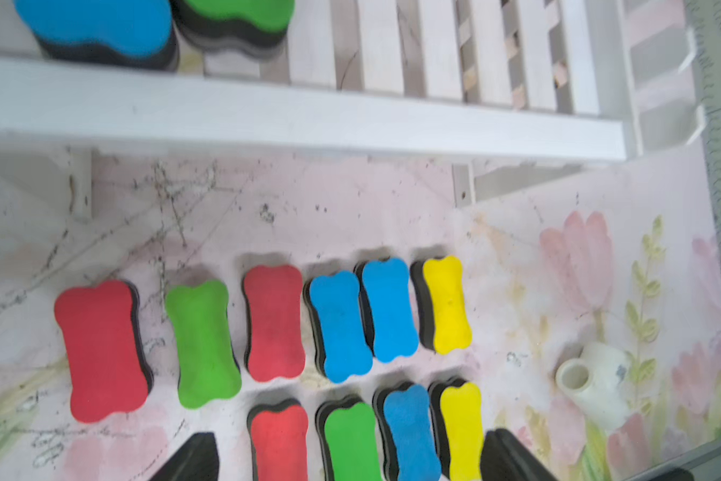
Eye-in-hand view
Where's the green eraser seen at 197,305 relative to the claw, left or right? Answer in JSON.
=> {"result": "left"}
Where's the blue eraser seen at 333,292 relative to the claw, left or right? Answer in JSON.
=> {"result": "left"}
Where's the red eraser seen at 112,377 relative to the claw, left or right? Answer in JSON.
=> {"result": "left"}
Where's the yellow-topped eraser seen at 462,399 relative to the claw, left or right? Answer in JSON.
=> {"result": "right"}
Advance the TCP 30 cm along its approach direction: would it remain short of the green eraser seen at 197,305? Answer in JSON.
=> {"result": false}
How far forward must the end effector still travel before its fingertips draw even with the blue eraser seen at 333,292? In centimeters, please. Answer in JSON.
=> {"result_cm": 15.4}
